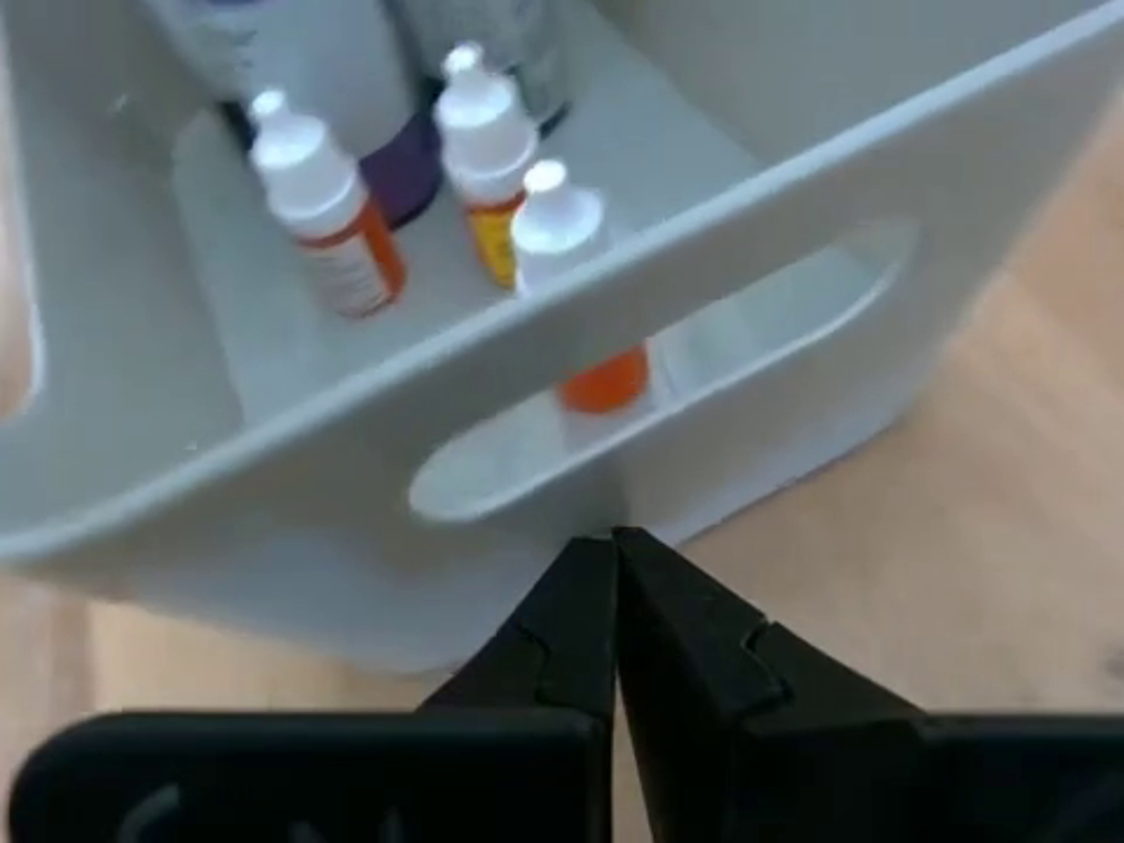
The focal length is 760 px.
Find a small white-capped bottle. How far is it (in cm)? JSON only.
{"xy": [324, 207], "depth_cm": 14.5}
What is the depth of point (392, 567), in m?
0.090
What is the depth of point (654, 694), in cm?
8.1
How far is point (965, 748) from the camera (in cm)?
3.5
